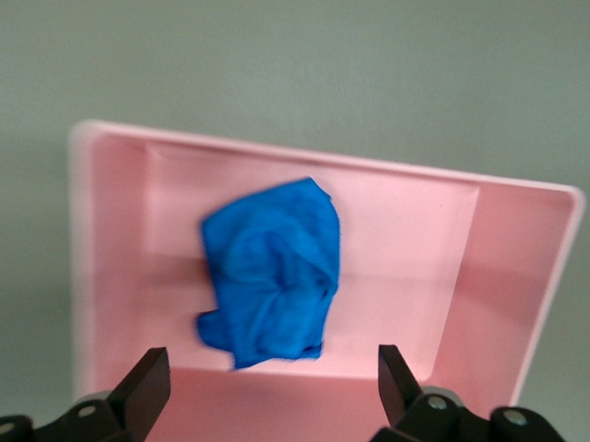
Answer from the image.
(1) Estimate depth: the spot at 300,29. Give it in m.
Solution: 0.283 m
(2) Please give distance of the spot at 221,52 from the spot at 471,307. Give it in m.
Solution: 0.310 m
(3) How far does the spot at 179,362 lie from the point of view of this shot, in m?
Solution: 0.351 m
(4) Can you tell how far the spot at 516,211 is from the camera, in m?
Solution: 0.281 m
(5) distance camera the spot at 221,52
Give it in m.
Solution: 0.283 m
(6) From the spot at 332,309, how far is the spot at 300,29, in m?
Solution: 0.250 m
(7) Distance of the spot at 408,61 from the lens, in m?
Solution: 0.296 m
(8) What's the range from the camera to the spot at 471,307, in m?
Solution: 0.327 m
